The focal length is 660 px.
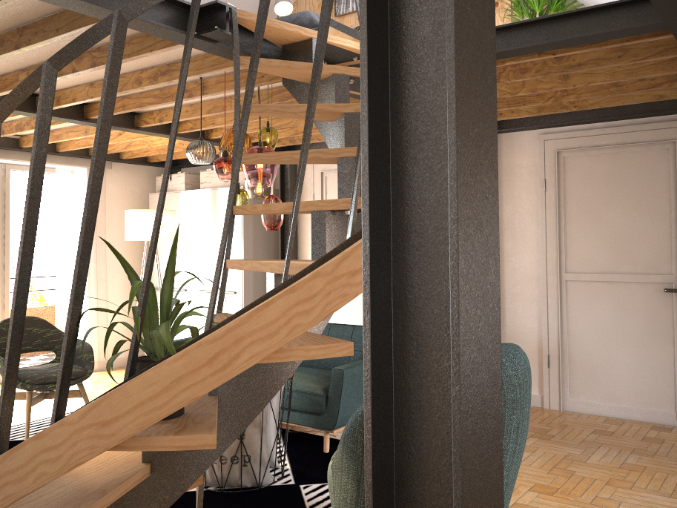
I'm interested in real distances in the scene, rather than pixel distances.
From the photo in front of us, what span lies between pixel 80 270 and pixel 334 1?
556 cm

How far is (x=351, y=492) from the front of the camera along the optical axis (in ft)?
8.94

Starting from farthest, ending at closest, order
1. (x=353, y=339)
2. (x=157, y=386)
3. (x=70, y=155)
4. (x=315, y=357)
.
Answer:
(x=70, y=155) > (x=353, y=339) > (x=315, y=357) > (x=157, y=386)

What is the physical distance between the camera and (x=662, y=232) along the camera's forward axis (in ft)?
16.5

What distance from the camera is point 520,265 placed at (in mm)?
5696

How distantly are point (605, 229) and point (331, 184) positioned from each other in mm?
2750

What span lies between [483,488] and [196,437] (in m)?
1.14

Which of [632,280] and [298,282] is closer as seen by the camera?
[298,282]

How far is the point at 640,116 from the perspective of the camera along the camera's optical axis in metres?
5.03

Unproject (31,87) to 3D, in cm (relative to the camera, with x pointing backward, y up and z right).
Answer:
(-189, 49, -90)

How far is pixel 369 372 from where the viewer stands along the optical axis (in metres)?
0.87

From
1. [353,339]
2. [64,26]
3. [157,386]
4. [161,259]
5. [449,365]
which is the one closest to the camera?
[449,365]

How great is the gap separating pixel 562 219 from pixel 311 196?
2633 mm

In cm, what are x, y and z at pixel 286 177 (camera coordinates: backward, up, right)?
(-708, 83, -56)

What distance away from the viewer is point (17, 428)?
5.11 metres

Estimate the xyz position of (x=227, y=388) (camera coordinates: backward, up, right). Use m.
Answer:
(-2.28, -0.46, -0.38)

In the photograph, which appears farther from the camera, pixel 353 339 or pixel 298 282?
pixel 353 339

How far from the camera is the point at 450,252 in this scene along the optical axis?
2.61ft

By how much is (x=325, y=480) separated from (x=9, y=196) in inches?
187

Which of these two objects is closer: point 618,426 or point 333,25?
point 333,25

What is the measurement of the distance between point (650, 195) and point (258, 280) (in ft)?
12.6

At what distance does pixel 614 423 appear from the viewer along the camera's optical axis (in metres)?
5.10

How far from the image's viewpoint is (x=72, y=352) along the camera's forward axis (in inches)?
74.2
